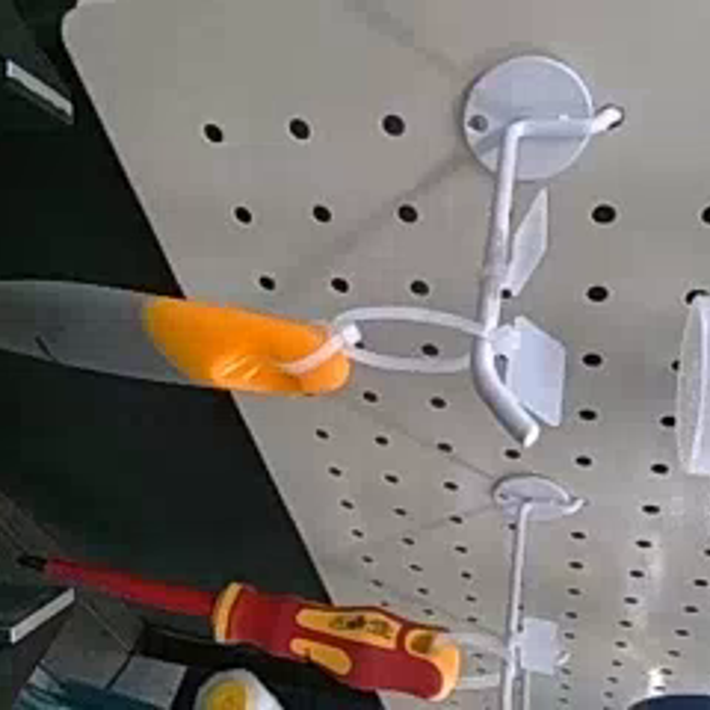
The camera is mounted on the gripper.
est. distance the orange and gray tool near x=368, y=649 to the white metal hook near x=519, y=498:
92 mm.
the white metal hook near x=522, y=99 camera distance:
162 mm.
